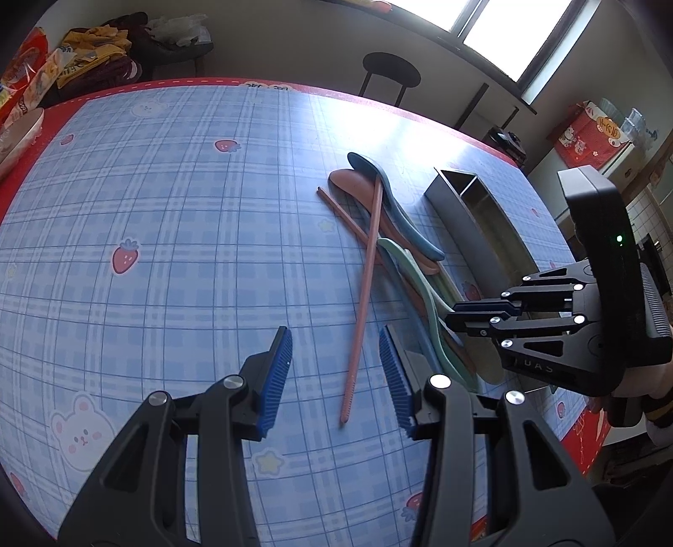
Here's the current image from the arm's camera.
### The spot at pixel 171,216 is further than the spot at pixel 120,251 by how much in centimeters? Just the number.
3.0

### how far apart the bench at 168,211 and the pink chopstick at 365,290
Measure in centimeters. Just the number.
17.8

### distance from camera to the spot at pixel 441,332 in centimeters? Just the number.
19.6

